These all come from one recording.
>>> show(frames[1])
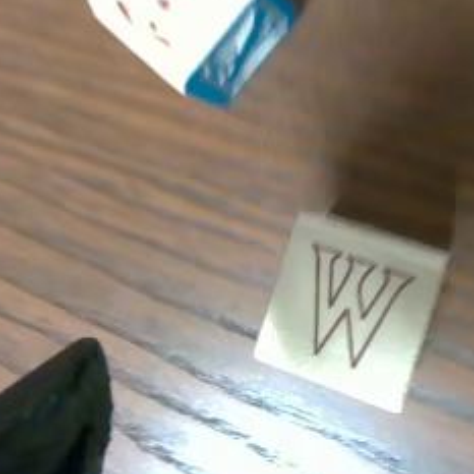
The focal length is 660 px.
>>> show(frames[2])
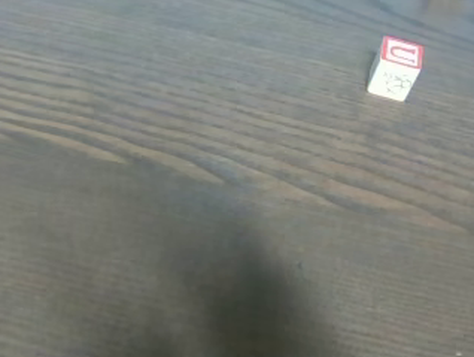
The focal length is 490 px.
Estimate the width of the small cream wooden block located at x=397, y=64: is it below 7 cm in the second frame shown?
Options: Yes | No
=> Yes
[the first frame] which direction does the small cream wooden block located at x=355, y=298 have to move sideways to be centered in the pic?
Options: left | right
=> left
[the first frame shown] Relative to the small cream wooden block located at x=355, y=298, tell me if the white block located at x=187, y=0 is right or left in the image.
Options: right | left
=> left
